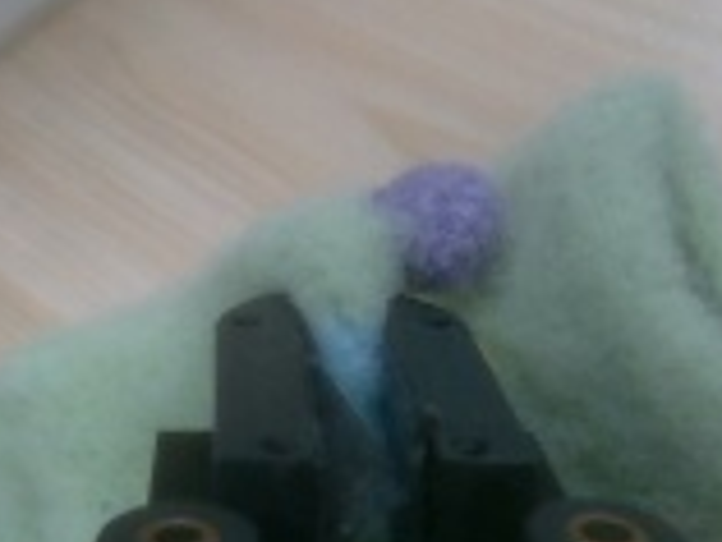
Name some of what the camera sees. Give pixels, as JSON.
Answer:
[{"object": "purple pompom", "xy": [443, 218]}]

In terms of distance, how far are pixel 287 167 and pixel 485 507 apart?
0.119m

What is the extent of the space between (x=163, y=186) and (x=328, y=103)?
3.6cm

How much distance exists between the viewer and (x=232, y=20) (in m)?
0.211

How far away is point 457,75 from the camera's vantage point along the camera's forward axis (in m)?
0.198

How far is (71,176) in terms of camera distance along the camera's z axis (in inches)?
7.36

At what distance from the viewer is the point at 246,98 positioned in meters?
0.197

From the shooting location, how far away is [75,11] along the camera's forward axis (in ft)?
0.703

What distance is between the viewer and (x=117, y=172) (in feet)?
0.614

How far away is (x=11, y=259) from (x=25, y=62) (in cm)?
5.3

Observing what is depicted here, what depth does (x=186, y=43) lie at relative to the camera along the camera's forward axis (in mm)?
207

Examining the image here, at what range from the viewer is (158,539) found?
0.068 meters

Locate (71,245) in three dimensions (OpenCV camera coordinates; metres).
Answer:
(-0.053, -0.005, 0.177)

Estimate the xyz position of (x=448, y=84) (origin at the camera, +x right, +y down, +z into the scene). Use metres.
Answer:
(0.016, -0.036, 0.197)
